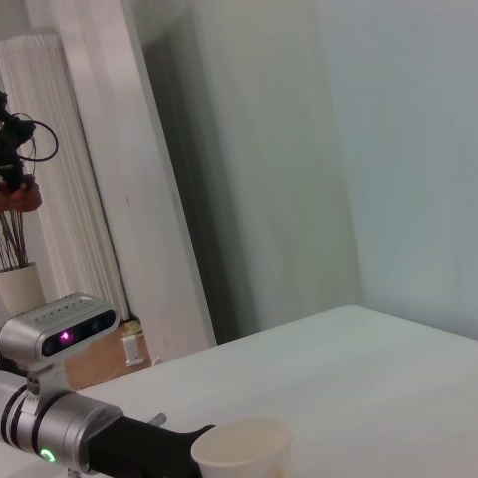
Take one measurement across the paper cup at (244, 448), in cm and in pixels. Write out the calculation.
Actual span ~ 7.4 cm
Endpoints: (191, 448), (289, 448)
Apparent span = 289 - 191 = 98 px
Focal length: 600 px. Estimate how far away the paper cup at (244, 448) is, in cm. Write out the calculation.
Distance = focal length * actual span / apparent span = 600 * 7.4 / 98 = 45.3 cm
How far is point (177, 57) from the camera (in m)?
2.132
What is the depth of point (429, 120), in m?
0.810
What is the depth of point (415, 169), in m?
0.858
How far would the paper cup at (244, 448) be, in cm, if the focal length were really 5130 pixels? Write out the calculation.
Distance = focal length * actual span / apparent span = 5130 * 7.4 / 98 = 387.4 cm
